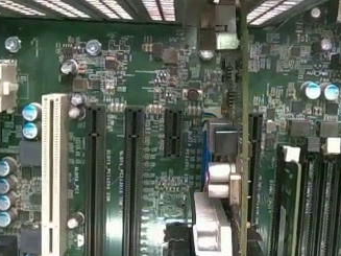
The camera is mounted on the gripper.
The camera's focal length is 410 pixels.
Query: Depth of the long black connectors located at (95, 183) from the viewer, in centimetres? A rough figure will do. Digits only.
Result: 22
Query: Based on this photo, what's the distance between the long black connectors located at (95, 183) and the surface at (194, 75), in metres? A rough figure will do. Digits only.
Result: 0.08
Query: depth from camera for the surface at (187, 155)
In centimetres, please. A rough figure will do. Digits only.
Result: 22
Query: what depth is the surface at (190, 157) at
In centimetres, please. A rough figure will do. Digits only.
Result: 22
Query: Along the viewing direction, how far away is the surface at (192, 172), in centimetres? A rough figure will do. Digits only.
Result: 22
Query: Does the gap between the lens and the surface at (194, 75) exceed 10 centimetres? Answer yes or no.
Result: Yes
